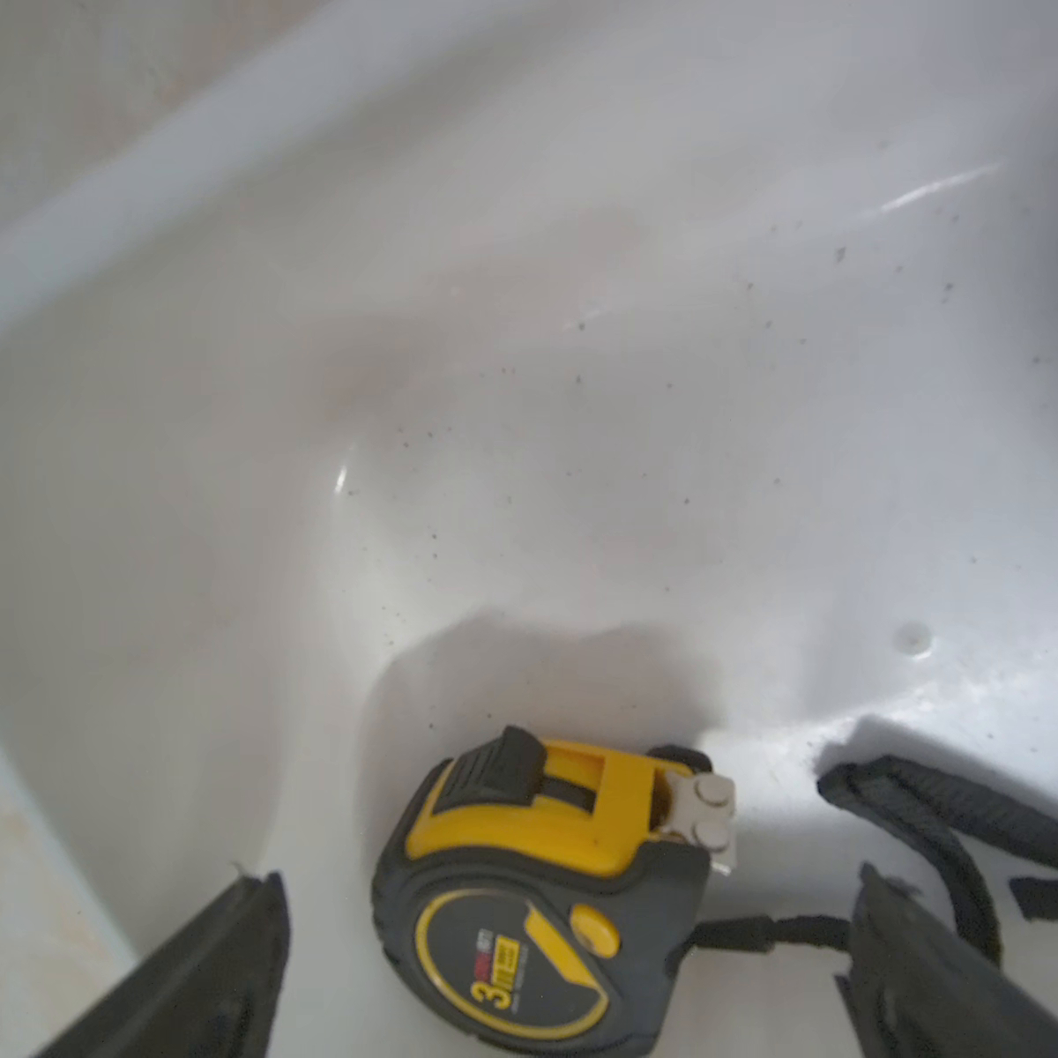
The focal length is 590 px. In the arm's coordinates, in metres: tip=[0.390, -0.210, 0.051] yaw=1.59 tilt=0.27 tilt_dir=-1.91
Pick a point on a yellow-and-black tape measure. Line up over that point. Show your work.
Yellow-and-black tape measure: at (554, 850)
Where the gripper would land: (548, 876)
Gap right in the image ≈ 0.000 m
Gap up in the image ≈ 0.004 m
Image right, in the arm's axes = (cos(yaw), sin(yaw)) = (cos(1.59), sin(1.59)) = (-0.019, 1.000)
Image up, in the arm's axes = (-sin(yaw), cos(yaw)) = (-1.000, -0.019)
Move = gap right × image right + gap up × image up = 0.000 × (-0.019, 1.000) + 0.004 × (-1.000, -0.019) = (-0.004, 0.000) m
New position = tip + move = (0.390, -0.210) + (-0.004, 0.000) = (0.386, -0.210) m
Distance to move = √((-0.004)² + 0.000²) = 0.004 m
Lined up to begin with (within 0.02 m)? 0.004 < 0.02, so yes
